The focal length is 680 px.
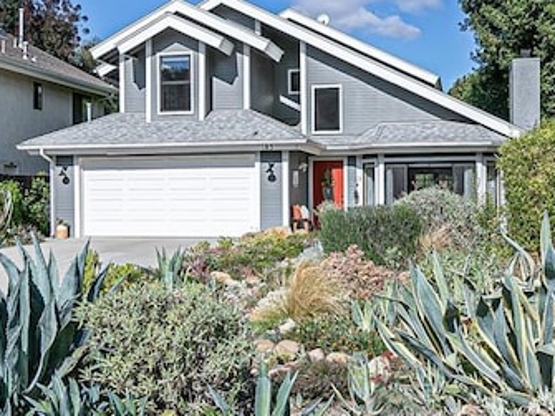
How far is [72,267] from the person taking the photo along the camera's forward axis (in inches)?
189

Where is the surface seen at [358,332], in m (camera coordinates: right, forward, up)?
(0.69, 5.69, -1.05)

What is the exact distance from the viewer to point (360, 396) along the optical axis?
14.2ft

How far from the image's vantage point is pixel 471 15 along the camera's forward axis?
24829mm

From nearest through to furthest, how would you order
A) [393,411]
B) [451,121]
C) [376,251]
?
1. [393,411]
2. [376,251]
3. [451,121]

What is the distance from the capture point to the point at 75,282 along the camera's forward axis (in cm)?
459

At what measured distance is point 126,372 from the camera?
13.2ft

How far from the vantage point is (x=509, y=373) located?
4025mm

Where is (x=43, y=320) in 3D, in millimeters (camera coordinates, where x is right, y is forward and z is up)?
(-1381, 4190, -672)

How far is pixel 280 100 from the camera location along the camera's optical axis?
69.6 feet

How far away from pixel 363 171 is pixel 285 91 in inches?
158

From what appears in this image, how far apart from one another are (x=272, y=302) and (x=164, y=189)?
39.6 feet

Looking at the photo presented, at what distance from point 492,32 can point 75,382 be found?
74.8ft

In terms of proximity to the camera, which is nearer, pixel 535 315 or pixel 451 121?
pixel 535 315

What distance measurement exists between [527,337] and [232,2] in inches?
711

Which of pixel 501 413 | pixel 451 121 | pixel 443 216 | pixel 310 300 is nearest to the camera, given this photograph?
pixel 501 413

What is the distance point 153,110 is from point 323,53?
5.17m

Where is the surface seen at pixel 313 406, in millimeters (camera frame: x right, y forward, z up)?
(202, 3697, -1081)

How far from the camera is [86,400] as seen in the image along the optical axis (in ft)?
13.0

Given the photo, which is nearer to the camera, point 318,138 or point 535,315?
point 535,315

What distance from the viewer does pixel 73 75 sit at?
2560cm

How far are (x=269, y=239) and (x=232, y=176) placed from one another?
5145 millimetres

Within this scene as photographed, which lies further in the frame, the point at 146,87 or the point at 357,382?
the point at 146,87
